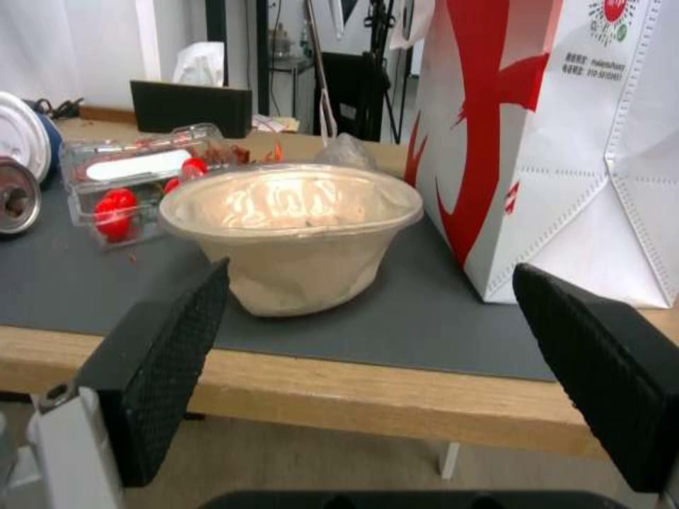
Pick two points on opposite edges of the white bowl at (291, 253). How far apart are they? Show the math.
Actual size ≈ 13.5 cm
Endpoints: (291, 163), (291, 314)
Size in pixels = 314 − 163 = 151 px
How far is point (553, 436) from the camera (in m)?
0.22
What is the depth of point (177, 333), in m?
0.09
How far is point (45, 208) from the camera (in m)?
0.41
